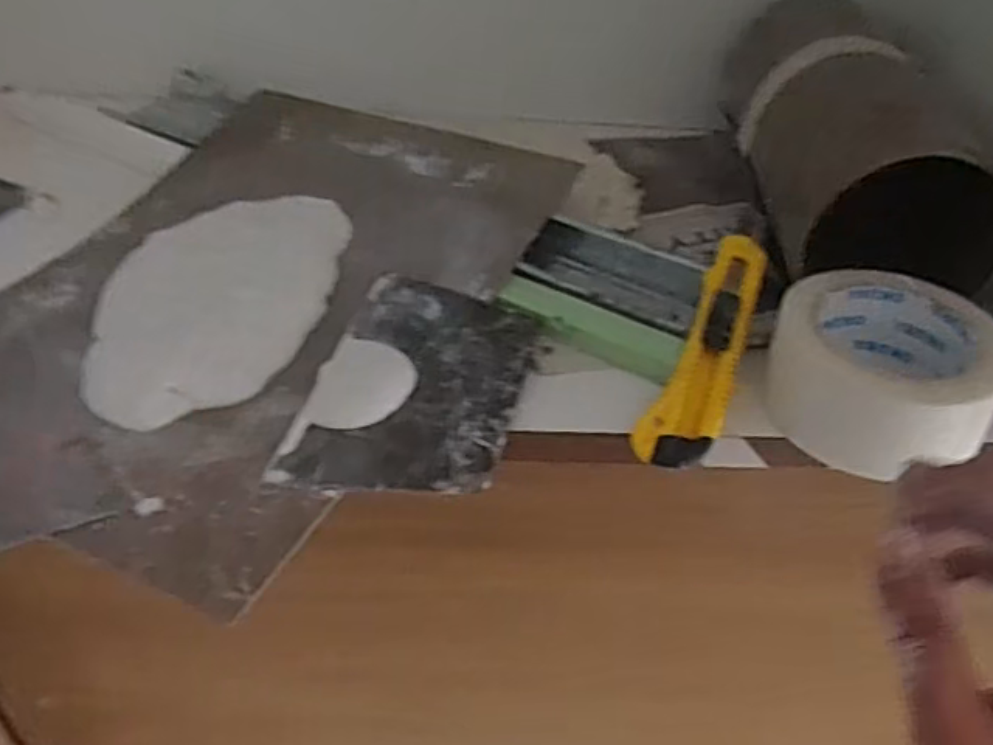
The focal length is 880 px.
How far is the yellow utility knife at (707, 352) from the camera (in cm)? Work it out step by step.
Edge pixels: (762, 248), (660, 466)
Real size parallel to the image plane ≈ 12.1 cm
Apparent size = √((762 − 660)² + (466 − 248)²) = 241 px
Depth = focal length × real size ÷ apparent size = 880 × 12.1 ÷ 241 = 44.2 cm
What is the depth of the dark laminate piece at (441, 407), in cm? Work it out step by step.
Edge pixels: (432, 283), (349, 491)
Real size parallel to the image plane ≈ 10.9 cm
Apparent size = √((432 − 349)² + (491 − 283)²) = 224 px
Depth = focal length × real size ÷ apparent size = 880 × 10.9 ÷ 224 = 42.8 cm
